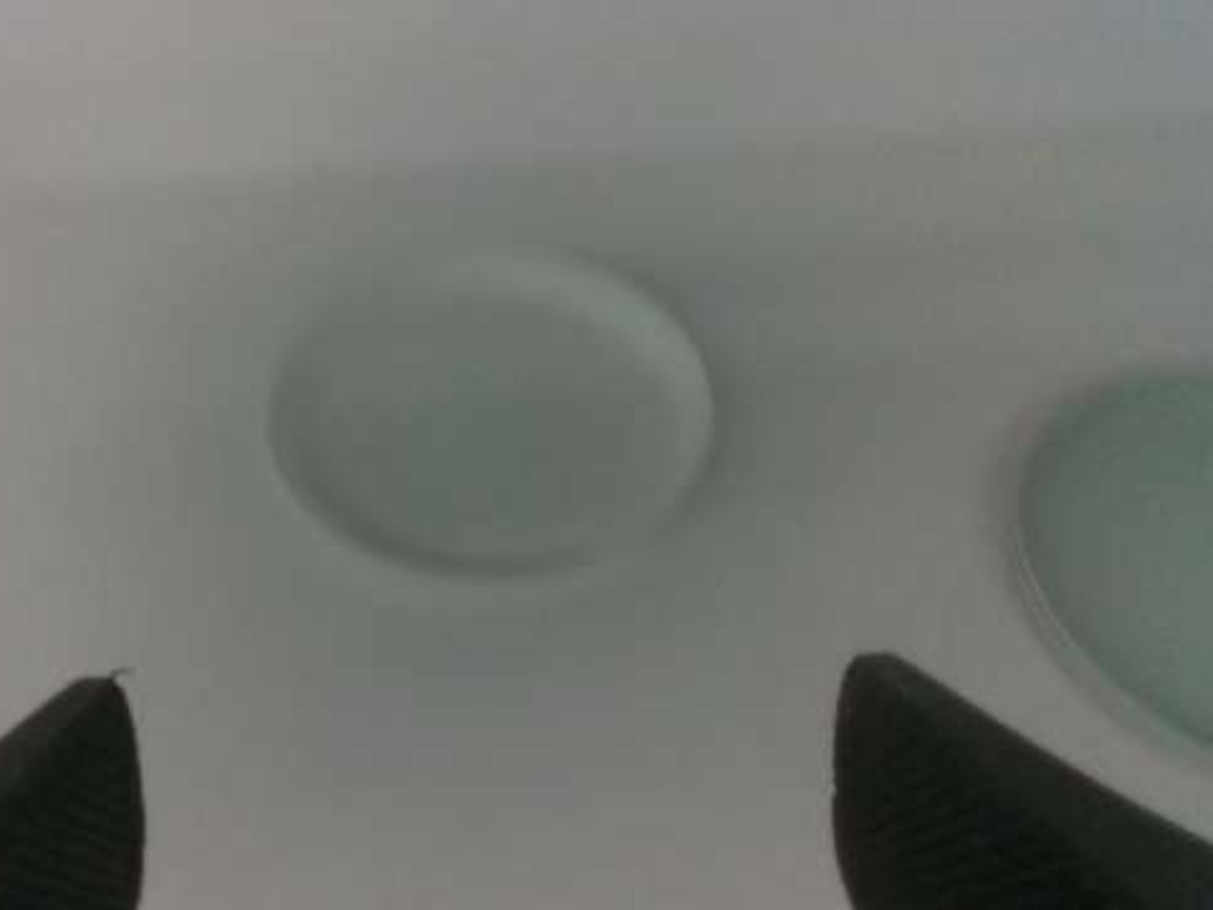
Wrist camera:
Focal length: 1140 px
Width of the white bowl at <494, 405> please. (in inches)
7 inches
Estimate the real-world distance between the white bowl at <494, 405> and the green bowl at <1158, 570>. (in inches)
10 inches
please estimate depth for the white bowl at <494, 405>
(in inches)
19 inches
